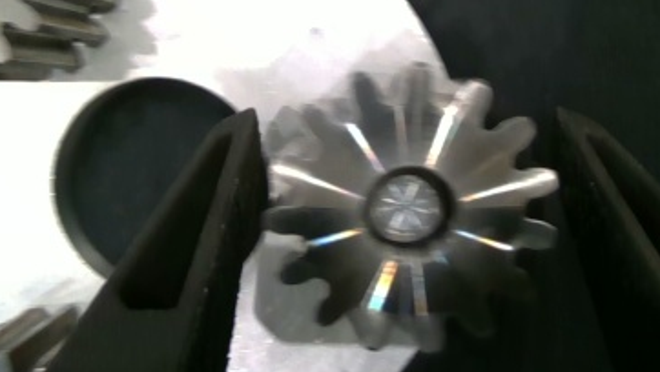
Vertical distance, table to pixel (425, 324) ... 0.04 m
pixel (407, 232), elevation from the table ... 0.04 m
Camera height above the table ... 0.14 m
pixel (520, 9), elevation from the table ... 0.00 m
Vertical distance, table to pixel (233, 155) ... 0.03 m
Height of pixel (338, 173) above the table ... 0.04 m
